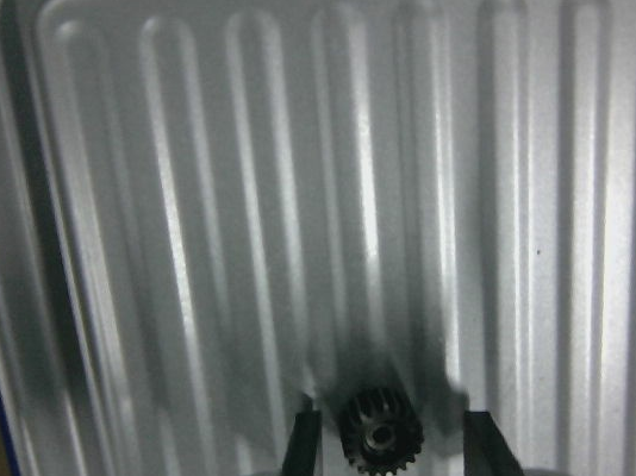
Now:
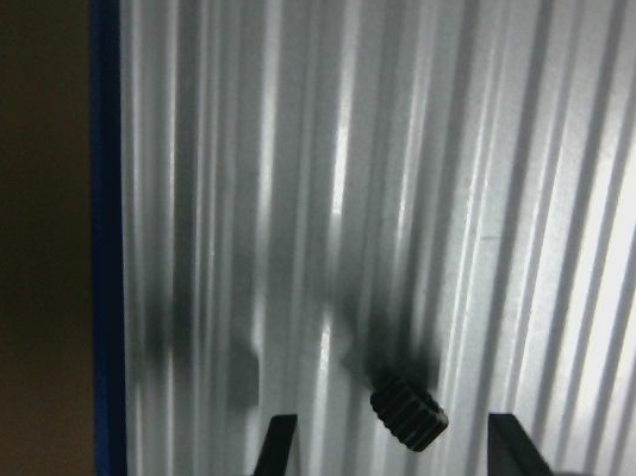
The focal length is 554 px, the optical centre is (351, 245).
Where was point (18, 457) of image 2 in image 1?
out of view
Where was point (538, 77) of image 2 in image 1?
[420, 247]
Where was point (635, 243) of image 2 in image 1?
[561, 387]
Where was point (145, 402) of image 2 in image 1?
out of view
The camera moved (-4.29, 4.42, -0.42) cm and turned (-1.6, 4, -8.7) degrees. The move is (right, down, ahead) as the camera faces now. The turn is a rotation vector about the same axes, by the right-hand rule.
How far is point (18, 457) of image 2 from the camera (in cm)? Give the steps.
Match in image 1: out of view, so can't triangulate
Depth by eye ≈ 16.9 cm
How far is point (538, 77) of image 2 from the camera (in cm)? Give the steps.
Match in image 1: (420, 247)
Lens distortion: small
Corrected for the turn = (420, 247) rotated by (1.6, -4, 8.7) degrees = (381, 239)
Shift in y = 239 - 77 = 162 px
Pixels from centre = 239 - 245 = -6 px
Depth = (focal length · move down - pixels from centre · move ahead) / shift = (554 · 4.42 - (-6) · (-0.42)) / 162 = (2448.68 - 2.52) / 162 = 2446.16 / 162 = 15.1 cm
